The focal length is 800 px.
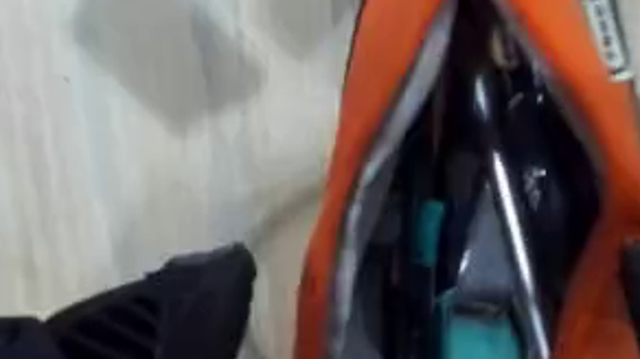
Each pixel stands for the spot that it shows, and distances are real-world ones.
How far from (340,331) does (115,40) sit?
7.05 inches

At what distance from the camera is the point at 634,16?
0.273 m

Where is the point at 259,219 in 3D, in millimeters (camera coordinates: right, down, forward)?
(-24, 17, 333)

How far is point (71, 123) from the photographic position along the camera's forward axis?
1.172ft

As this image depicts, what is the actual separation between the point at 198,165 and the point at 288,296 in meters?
0.065

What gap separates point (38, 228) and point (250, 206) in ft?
0.331

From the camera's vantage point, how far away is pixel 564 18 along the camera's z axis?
20.3 cm

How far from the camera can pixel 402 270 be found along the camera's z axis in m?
0.276

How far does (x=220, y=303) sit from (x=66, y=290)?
0.703 ft

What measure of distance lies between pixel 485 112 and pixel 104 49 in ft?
0.561

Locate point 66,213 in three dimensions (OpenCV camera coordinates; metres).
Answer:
(-0.107, 0.015, 0.364)

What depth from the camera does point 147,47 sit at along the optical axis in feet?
1.118

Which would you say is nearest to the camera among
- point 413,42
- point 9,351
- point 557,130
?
point 9,351

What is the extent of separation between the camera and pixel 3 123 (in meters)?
0.369

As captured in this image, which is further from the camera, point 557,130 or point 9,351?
point 557,130

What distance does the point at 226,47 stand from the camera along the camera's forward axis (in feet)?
1.079

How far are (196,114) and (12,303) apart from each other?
0.127 meters

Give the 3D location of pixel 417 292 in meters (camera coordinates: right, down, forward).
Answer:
(0.034, 0.039, 0.275)

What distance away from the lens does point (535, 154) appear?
0.253 m

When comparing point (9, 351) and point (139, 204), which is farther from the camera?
point (139, 204)

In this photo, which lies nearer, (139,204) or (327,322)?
(327,322)

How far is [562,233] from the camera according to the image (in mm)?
251

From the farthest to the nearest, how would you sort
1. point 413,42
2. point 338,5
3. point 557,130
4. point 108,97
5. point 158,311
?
point 108,97 > point 338,5 > point 557,130 > point 413,42 > point 158,311
